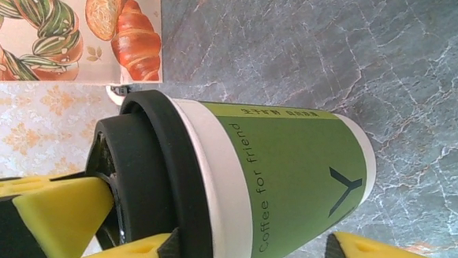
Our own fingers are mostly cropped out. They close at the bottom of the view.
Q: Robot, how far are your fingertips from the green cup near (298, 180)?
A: Roughly 0.036 metres.
